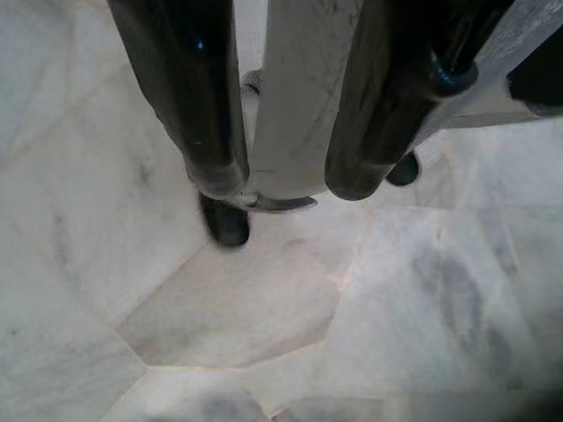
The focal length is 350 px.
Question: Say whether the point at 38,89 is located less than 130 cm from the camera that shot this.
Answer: Yep

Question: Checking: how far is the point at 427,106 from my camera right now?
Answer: 6.2 cm

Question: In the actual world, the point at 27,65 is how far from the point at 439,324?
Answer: 82.1 cm

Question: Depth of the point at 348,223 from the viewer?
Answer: 61.7 cm

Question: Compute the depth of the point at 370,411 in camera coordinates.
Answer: 59.8 cm

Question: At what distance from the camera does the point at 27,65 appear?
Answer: 57.1 cm

